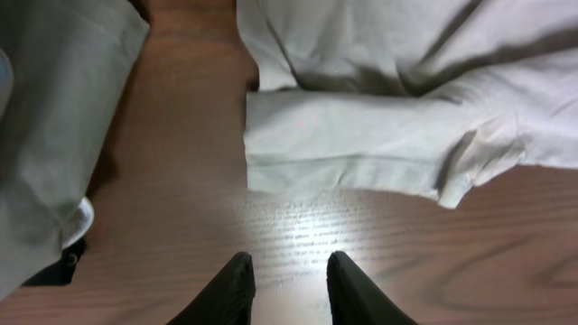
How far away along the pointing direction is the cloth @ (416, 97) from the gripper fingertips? around 5.1 in
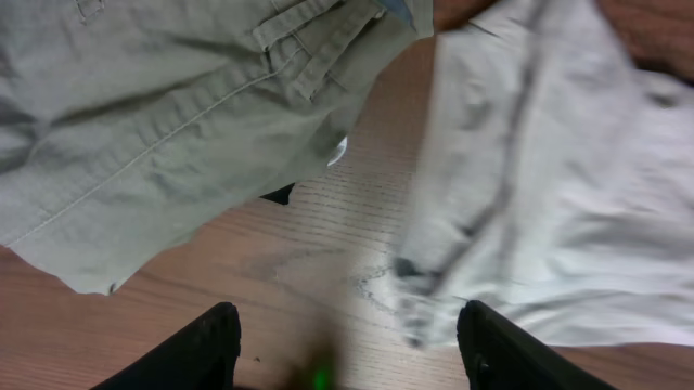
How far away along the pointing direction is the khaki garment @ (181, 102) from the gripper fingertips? around 3.4 in
